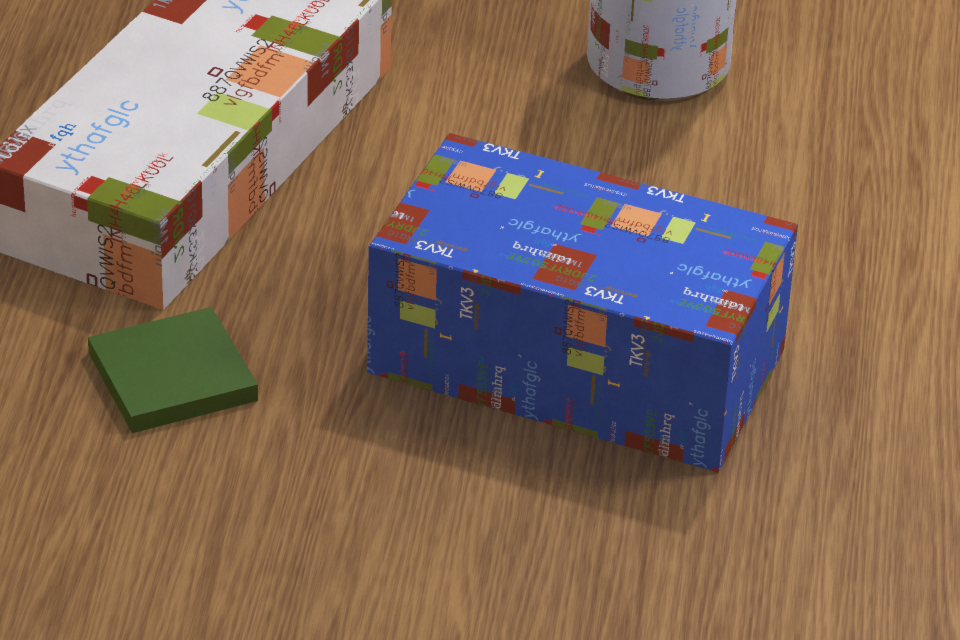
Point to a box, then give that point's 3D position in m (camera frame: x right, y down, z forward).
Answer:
(580, 300), at (0.040, -0.008, 1.364)

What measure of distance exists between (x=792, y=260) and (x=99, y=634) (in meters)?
0.333

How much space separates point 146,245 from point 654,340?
0.231 metres

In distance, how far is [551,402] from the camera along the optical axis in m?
1.401

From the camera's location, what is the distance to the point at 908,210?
5.028 feet

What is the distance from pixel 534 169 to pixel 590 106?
16.3 cm

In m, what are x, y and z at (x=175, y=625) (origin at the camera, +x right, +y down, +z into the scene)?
(-0.118, 0.118, 1.311)

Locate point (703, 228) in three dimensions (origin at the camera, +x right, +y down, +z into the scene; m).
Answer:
(0.093, -0.038, 1.404)

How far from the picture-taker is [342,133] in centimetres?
156.6

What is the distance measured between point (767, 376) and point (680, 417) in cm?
6.9

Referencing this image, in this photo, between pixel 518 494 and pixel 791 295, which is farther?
pixel 791 295

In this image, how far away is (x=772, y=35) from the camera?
1.639 meters

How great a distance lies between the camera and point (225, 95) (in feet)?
4.933

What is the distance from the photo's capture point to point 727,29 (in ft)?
5.186

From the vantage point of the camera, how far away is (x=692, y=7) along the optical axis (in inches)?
61.21

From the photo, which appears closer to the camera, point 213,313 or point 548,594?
point 548,594

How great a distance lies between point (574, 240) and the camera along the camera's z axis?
139.5cm
